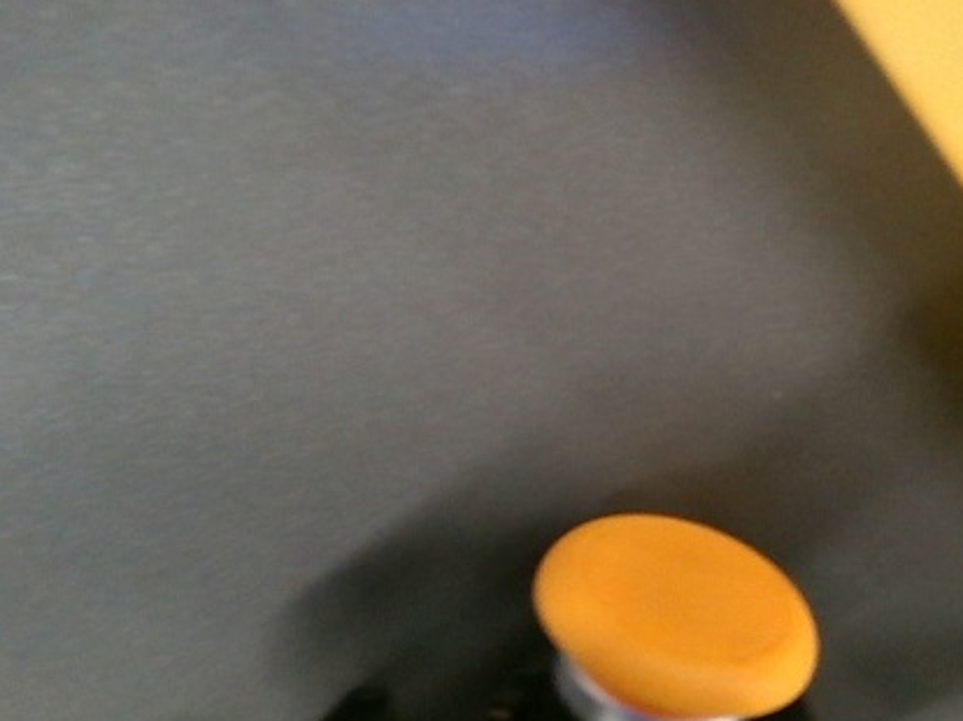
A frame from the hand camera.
Q: I need to know whether the orange-yellow button is narrow enough for fingers that open to 5cm. Is it?
A: Yes
B: No
A: A
Q: Camera stays still; the orange-yellow button moves. Right or left to be horizontally centred?
A: right
B: left
A: B
